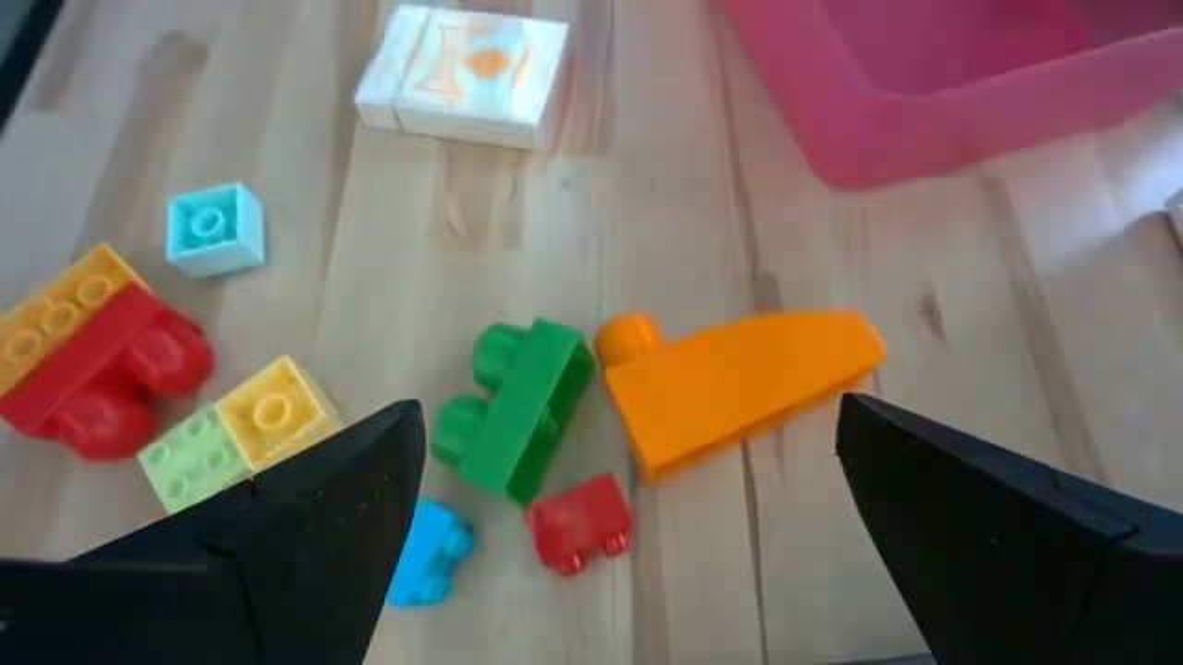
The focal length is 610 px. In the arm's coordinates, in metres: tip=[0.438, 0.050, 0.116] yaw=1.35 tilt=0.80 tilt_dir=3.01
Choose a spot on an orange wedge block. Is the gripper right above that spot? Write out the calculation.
Orange wedge block: at (740, 377)
Where the gripper would land: (651, 522)
Error right in the picture ≈ 0.032 m
Error up in the picture ≈ 0.044 m
Picture right, in the arm's axes = (cos(yaw), sin(yaw)) = (cos(1.35), sin(1.35)) = (0.219, 0.976)
Picture up, in the arm's axes = (-sin(yaw), cos(yaw)) = (-0.976, 0.219)
Move = error right * picture right + error up * picture up = 0.032 * (0.219, 0.976) + 0.044 * (-0.976, 0.219) = (-0.036, 0.041) m
Target = tip + move = (0.438, 0.050) + (-0.036, 0.041) = (0.402, 0.091) m
Distance to move = sqrt((-0.036)^2 + 0.041^2) = 0.055 m
Lined up (within 0.02 m)? 0.055 >= 0.02, so no
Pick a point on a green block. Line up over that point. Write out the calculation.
Green block: at (522, 407)
Where the gripper would land: (651, 522)
Error right in the picture ≈ -0.044 m
Error up in the picture ≈ 0.034 m
Picture right, in the arm's axes = (cos(yaw), sin(yaw)) = (cos(1.35), sin(1.35)) = (0.219, 0.976)
Picture up, in the arm's axes = (-sin(yaw), cos(yaw)) = (-0.976, 0.219)
Move = error right * picture right + error up * picture up = -0.044 * (0.219, 0.976) + 0.034 * (-0.976, 0.219) = (-0.043, -0.035) m
Target = tip + move = (0.438, 0.050) + (-0.043, -0.035) = (0.395, 0.015) m
Distance to move = sqrt((-0.043)^2 + (-0.035)^2) = 0.055 m
Lined up already (within 0.02 m)? 0.055 >= 0.02, so no
